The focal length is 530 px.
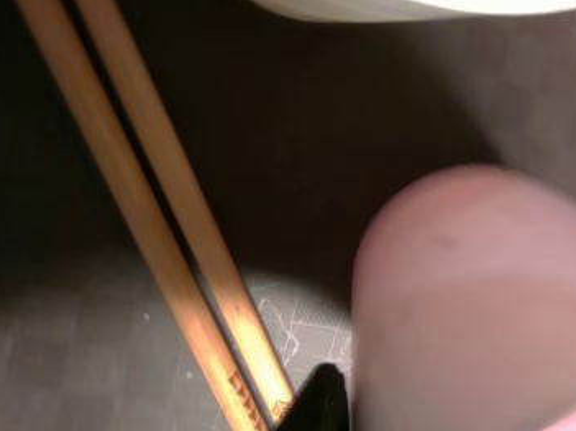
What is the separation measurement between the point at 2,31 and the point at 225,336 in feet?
0.264

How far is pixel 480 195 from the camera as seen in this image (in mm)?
119

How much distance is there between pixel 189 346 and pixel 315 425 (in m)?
0.066

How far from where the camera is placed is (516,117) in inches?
5.32

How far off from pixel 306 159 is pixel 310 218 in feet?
0.048

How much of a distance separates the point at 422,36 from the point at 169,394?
0.108m

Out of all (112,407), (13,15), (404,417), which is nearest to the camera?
(404,417)

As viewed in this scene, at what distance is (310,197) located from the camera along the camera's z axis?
132mm

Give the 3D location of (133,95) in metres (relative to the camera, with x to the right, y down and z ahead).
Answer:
(-0.032, -0.025, 0.116)

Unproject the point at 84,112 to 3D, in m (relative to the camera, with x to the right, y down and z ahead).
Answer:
(-0.041, -0.021, 0.116)

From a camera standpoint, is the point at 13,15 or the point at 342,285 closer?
the point at 13,15

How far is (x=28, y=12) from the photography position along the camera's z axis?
111mm

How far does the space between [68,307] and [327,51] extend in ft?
0.275

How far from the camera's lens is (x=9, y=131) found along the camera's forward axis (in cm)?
12.0

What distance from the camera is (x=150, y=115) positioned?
118mm

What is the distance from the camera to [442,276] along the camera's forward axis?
92mm

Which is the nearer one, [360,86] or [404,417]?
[404,417]

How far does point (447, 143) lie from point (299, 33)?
0.152 feet

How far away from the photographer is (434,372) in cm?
7.2

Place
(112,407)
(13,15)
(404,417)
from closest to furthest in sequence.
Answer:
(404,417) → (13,15) → (112,407)

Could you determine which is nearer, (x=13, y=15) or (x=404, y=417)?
(x=404, y=417)

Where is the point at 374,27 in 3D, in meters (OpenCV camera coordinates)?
(0.021, -0.045, 0.125)

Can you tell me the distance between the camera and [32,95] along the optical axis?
0.119 meters
